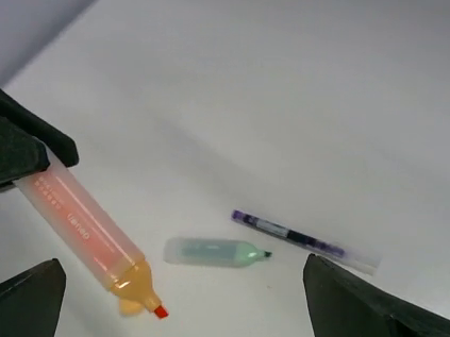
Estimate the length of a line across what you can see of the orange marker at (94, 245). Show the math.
Physical span: about 2.2 cm
Edge pixels: (79, 258), (116, 227)
Apparent span = sqrt((116 - 79)^2 + (258 - 227)^2) = 48 px
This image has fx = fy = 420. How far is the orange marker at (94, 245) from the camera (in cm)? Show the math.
Depth = focal length * physical span / apparent span = 420 * 2.2 / 48 = 19.3 cm
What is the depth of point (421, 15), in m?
0.458
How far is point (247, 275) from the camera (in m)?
0.380
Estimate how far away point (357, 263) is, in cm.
35.4
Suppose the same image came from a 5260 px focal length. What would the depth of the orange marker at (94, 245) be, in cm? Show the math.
Depth = focal length * physical span / apparent span = 5260 * 2.2 / 48 = 241.1 cm
